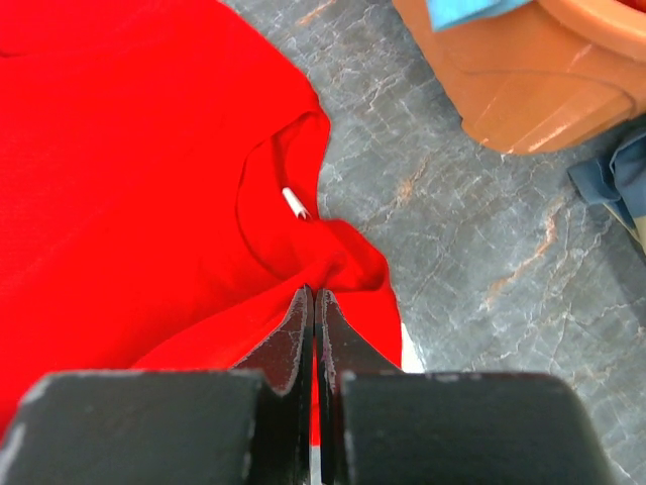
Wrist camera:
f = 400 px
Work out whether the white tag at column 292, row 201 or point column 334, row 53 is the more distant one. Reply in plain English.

Point column 334, row 53 is further.

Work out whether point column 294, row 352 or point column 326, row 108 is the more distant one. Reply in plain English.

Point column 326, row 108 is further.

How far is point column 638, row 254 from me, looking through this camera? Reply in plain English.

Maybe 11.5 inches.

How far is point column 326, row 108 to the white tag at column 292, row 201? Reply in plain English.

About 3.6 inches, straight-line.

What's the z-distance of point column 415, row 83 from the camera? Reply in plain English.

Point column 415, row 83 sits about 12.6 inches away.

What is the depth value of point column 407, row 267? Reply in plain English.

It's 11.7 inches away.

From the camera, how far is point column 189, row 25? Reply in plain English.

It's 12.9 inches away.

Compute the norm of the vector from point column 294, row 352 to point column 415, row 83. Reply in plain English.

They're about 11.4 inches apart.

